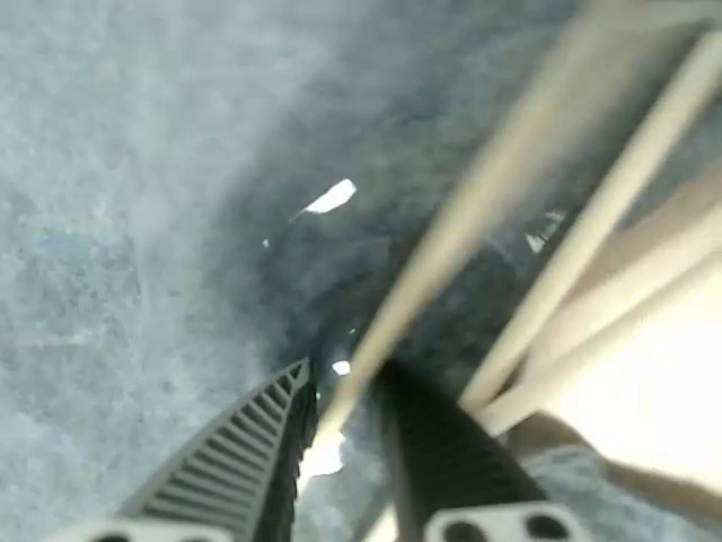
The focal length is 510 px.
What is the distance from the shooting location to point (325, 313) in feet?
0.408

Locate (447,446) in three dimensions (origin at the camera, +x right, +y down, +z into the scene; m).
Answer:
(0.016, 0.031, 0.092)

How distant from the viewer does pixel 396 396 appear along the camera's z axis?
0.355 feet

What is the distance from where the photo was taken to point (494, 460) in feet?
0.289

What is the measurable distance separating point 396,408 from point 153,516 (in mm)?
48

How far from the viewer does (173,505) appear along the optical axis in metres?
0.079

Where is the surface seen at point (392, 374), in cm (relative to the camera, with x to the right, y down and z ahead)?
(0.8, 2.3, 11.6)

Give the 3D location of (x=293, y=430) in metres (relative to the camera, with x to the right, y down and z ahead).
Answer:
(-0.013, 0.031, 0.102)

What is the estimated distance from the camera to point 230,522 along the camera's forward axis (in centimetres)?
7.6

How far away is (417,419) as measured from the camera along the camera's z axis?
0.100m

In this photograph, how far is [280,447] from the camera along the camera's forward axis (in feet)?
0.302

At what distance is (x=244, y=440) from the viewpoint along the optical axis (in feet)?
0.305

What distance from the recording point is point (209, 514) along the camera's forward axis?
0.078 metres
